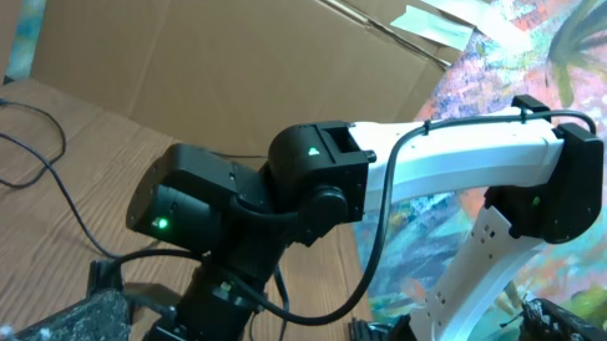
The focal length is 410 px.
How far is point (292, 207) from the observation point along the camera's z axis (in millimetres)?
298

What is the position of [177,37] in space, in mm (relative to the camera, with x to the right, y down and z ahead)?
(-263, -279, 867)

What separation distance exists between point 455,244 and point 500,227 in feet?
2.706

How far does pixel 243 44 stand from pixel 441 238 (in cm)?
76.4

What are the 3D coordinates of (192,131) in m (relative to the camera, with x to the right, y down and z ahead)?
(-0.258, -0.092, 0.965)

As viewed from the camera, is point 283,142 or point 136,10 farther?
point 136,10

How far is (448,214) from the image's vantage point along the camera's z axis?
112.3 centimetres

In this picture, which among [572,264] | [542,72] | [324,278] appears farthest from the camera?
[572,264]

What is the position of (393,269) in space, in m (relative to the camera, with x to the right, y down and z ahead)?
(0.271, 0.298, 1.205)

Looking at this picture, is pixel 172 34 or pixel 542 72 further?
pixel 542 72

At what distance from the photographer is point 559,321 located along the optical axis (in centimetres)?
7.7

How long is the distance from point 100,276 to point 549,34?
39.76 inches

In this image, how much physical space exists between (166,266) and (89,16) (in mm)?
550

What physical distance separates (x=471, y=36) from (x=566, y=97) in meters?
0.311

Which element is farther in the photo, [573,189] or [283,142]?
[573,189]

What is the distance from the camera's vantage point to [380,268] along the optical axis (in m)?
1.199

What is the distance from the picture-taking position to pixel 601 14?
87.8 centimetres

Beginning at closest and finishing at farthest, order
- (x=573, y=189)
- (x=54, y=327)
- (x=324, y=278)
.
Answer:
(x=54, y=327) < (x=573, y=189) < (x=324, y=278)

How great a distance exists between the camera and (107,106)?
928 mm

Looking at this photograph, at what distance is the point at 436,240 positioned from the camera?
116.5 centimetres

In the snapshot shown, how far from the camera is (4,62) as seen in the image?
799 mm

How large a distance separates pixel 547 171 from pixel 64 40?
0.915m

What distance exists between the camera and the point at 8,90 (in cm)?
82.2
